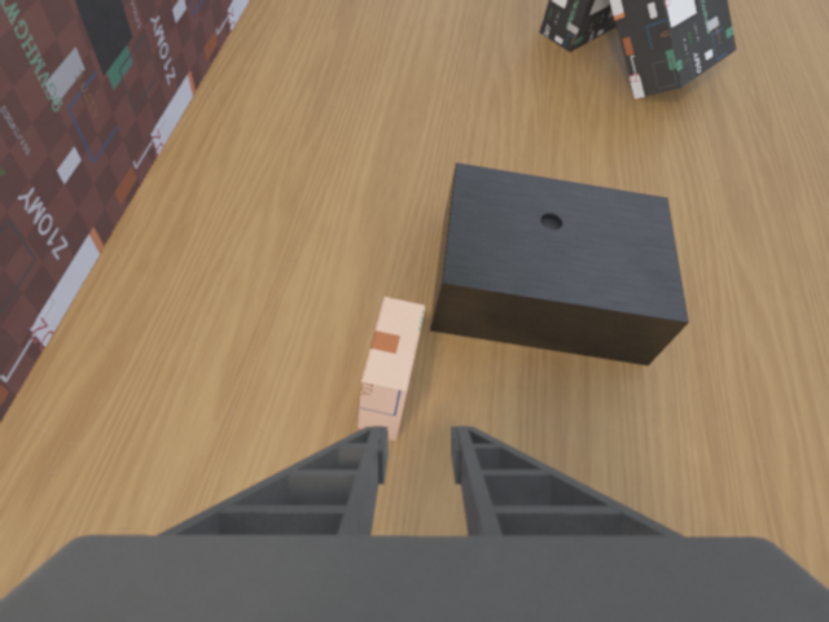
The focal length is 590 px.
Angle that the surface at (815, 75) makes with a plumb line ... 90°
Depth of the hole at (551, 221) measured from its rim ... 0.4 cm
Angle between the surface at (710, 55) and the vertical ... 43°
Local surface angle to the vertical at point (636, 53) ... 0°
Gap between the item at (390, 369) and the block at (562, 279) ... 2.4 cm
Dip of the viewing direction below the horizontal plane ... 56°
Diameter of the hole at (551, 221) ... 1.2 cm
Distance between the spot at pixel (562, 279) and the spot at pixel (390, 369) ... 10.8 cm
